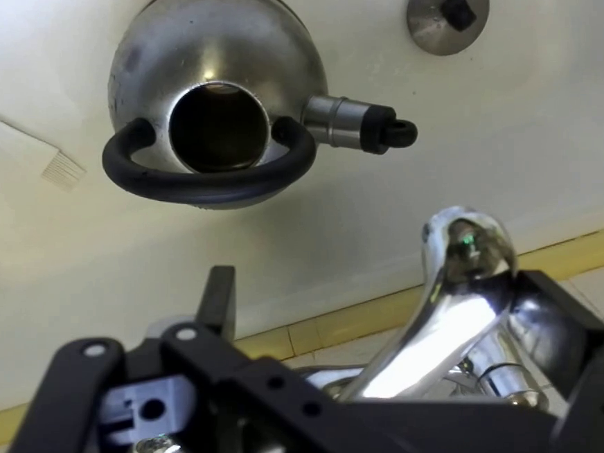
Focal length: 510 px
| the spot at pixel (336, 325) camera depth (centimetres) | 44 |
| viewer distance to the spot at pixel (156, 152) (centimetres) | 38 |
| closest between the spot at pixel (564, 253) and the spot at pixel (384, 82) | spot at pixel (564, 253) |
| sensor-to-spot at pixel (238, 221) distance (centimetres) | 53 |
| the spot at pixel (143, 145) vs the spot at pixel (578, 133) farther | spot at pixel (578, 133) |
